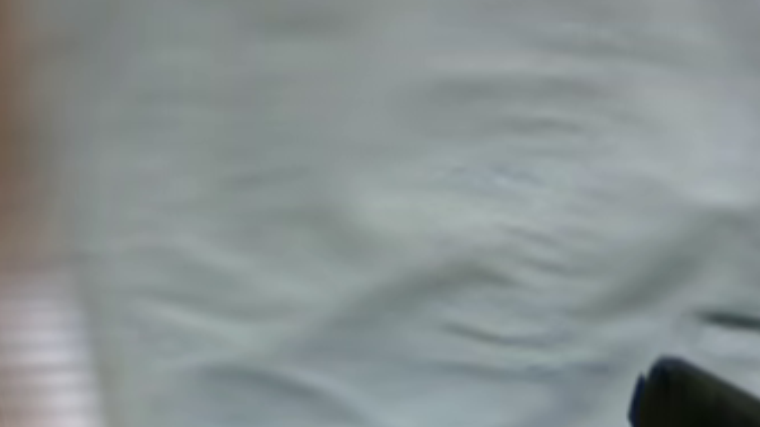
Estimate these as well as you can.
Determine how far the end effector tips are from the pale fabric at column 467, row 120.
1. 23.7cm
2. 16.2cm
2. 16.2cm

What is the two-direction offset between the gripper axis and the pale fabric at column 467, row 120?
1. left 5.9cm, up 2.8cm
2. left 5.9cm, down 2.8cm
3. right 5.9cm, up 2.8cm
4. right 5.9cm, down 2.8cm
4. right 5.9cm, down 2.8cm

